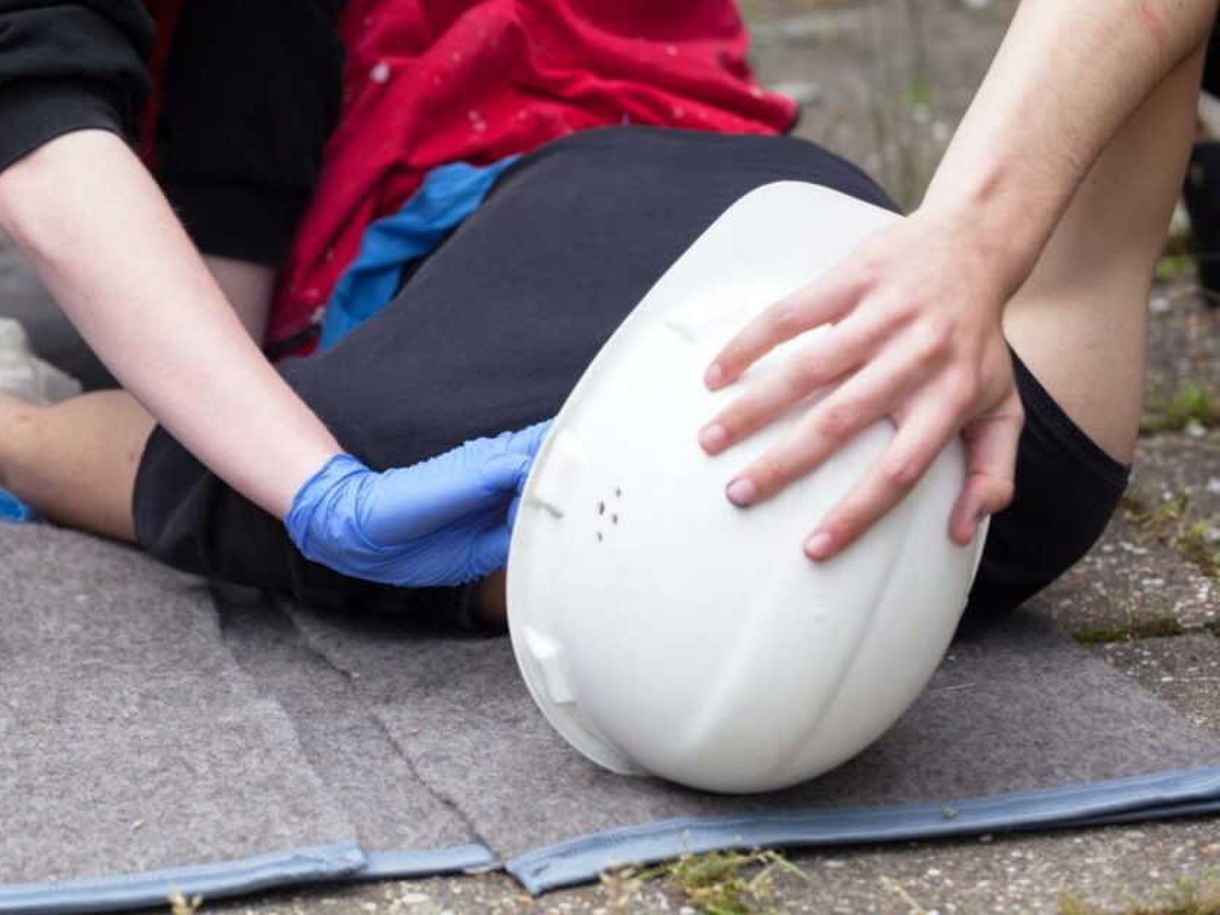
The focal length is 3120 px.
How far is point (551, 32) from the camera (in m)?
2.074
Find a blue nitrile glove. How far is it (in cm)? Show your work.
Position in the image: (417, 512)
Edges: (295, 540), (524, 485)
Span in pixels = √((524 - 295)² + (540 - 485)²) = 236 px
Actual span ≈ 12.1 cm
Depth = focal length · actual span / span in pixels = 3120 · 12.1 / 236 = 160.0 cm
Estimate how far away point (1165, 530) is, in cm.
187.2
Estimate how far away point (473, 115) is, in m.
2.051
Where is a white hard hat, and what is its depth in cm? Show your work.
Position in the image: (705, 569)
Edges: (721, 789), (742, 199)
Span in pixels = √((742 - 721)² + (789 - 199)²) = 590 px
Actual span ≈ 27.5 cm
Depth = focal length · actual span / span in pixels = 3120 · 27.5 / 590 = 145.4 cm
